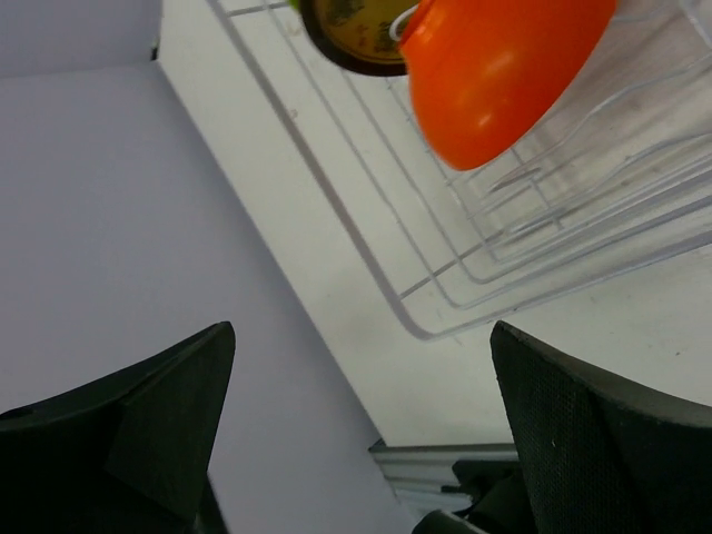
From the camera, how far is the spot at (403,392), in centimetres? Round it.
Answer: Around 55 cm.
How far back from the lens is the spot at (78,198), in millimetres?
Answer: I'd say 602 mm.
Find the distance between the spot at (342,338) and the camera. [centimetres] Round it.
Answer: Looks like 61 cm.
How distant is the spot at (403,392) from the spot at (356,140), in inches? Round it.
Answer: Estimated: 12 in.
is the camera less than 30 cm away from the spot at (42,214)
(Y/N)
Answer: N
